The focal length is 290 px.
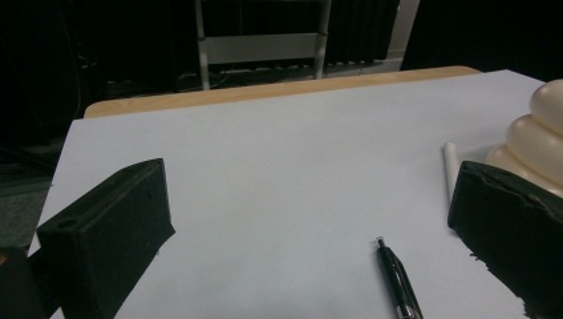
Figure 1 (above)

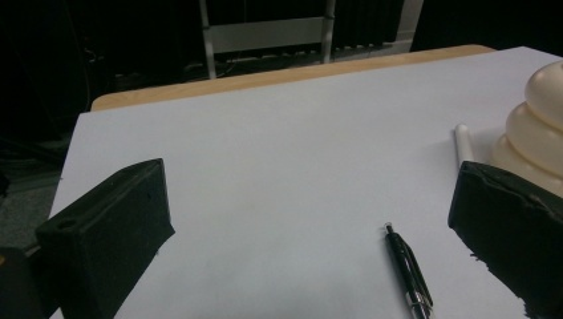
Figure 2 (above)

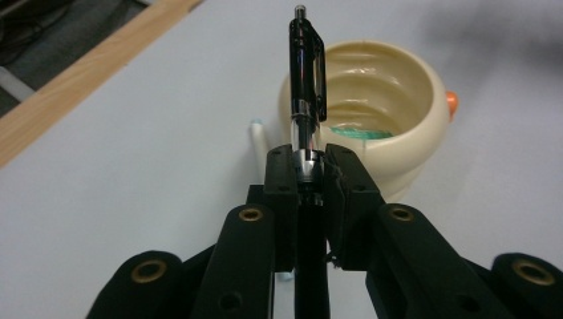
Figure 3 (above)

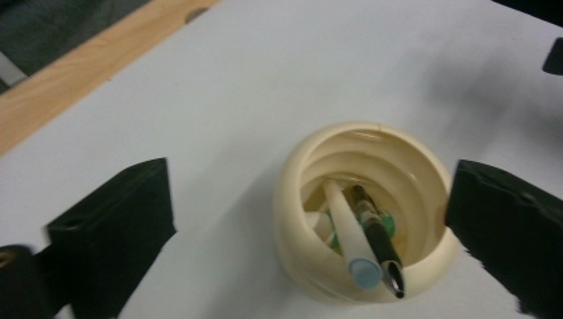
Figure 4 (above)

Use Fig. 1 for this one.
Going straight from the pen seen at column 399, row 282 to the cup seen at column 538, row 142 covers 15.3 cm.
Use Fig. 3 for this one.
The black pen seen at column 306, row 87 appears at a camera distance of 11.0 cm.
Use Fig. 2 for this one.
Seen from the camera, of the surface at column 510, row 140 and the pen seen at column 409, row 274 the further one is the surface at column 510, row 140.
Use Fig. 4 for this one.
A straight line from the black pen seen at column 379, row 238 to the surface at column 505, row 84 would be 29.8 cm long.
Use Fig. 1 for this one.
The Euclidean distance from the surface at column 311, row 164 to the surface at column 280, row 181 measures 4.4 cm.
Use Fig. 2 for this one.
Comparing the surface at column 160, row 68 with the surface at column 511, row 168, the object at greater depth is the surface at column 160, row 68.
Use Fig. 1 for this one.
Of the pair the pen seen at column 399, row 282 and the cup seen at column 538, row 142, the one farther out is the cup.
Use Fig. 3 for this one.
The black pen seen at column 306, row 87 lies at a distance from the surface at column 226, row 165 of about 16.9 cm.
